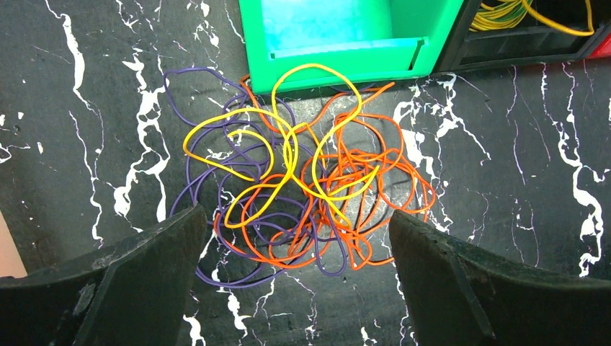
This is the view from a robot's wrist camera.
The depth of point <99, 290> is 2.8 in.
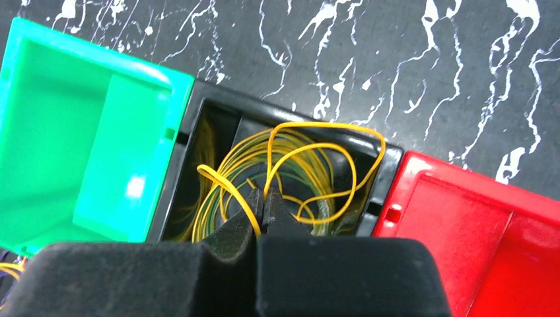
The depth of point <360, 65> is 8.8 in.
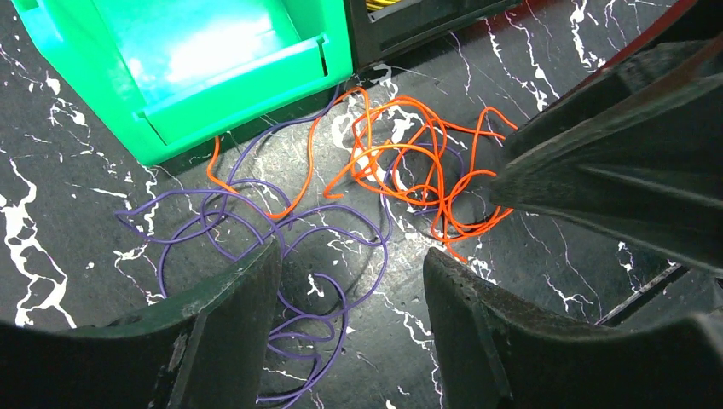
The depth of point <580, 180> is 5.0 in.
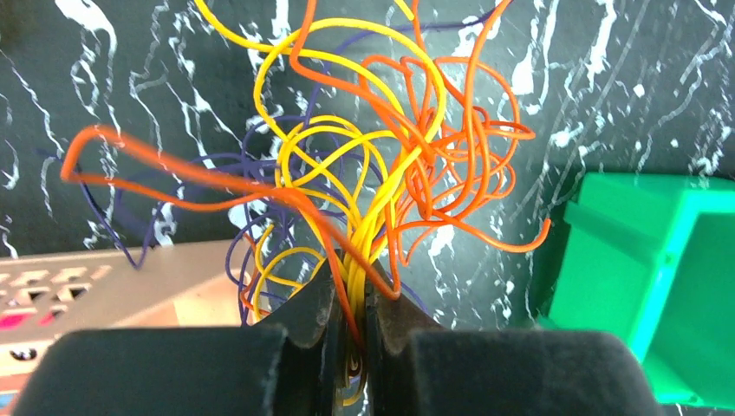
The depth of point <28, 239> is 8.8 in.
